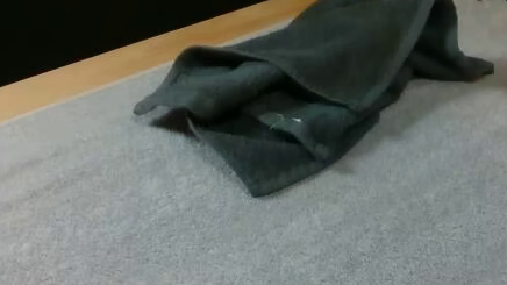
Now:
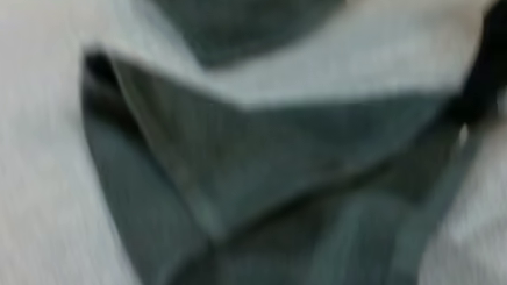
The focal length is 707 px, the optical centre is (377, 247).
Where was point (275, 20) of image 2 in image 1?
[318, 150]
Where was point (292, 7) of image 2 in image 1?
[333, 136]
